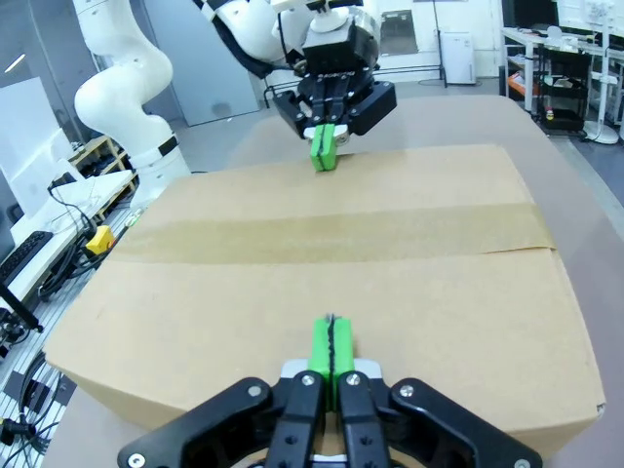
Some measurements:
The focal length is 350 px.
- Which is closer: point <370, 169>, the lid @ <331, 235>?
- The lid @ <331, 235>.
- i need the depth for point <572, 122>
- About 200.7cm.
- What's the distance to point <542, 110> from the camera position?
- About 213.7cm.
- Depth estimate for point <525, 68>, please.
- About 215.9cm.
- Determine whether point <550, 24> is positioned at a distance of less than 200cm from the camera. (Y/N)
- N.
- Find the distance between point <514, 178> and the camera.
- About 21.7cm.
